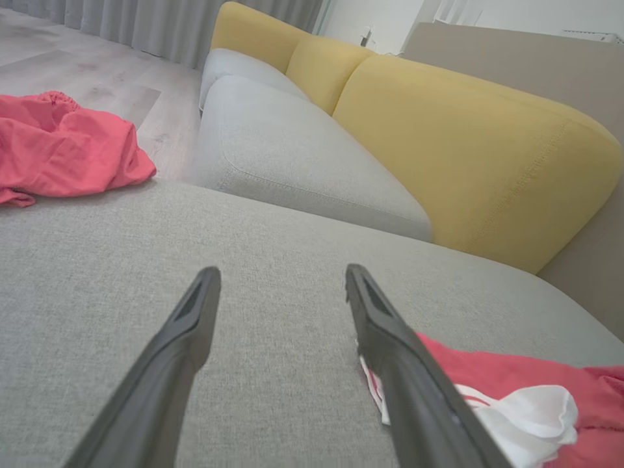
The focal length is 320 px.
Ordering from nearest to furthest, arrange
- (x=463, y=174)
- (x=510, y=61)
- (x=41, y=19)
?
(x=463, y=174) → (x=510, y=61) → (x=41, y=19)

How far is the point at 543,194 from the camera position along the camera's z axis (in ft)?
2.40

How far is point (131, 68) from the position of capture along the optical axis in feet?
7.49

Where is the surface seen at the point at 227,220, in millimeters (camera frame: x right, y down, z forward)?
(-94, -16, 344)

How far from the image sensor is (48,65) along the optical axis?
64.91 inches

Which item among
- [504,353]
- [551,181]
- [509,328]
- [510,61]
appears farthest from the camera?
[510,61]

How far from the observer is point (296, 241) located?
358 mm

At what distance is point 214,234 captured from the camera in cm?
30.9

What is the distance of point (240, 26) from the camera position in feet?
8.01

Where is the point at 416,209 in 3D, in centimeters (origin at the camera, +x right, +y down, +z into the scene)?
(25.3, -5.9, 80.9)

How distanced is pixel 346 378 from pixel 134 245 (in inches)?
7.75

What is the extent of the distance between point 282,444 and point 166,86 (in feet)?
8.38

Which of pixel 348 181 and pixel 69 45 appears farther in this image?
pixel 69 45

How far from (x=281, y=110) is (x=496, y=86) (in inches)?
24.32

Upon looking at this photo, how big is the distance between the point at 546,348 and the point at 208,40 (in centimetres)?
369.0

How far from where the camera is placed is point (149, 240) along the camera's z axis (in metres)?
0.26

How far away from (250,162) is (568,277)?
33.50 inches

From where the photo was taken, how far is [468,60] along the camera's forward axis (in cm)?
135.0

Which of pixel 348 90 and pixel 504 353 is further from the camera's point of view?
pixel 348 90

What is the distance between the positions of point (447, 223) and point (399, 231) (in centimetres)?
16.6

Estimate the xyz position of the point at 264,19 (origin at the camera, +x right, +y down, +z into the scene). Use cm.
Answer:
(-37.3, -167.5, 248.4)

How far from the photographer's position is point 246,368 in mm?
199
